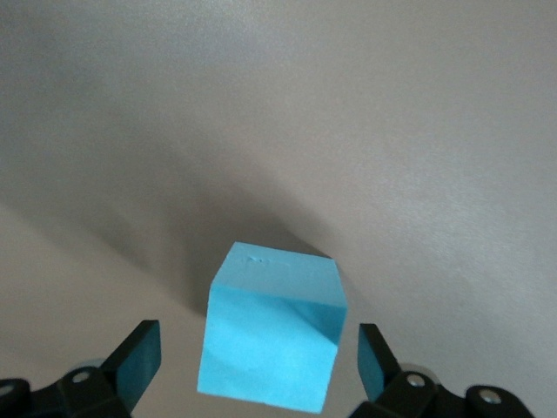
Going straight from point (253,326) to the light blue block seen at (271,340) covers 1.0 centimeters.
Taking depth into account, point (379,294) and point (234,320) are 10.1 centimeters apart.
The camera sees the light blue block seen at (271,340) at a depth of 14.9 centimeters.
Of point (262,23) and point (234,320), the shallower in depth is point (234,320).
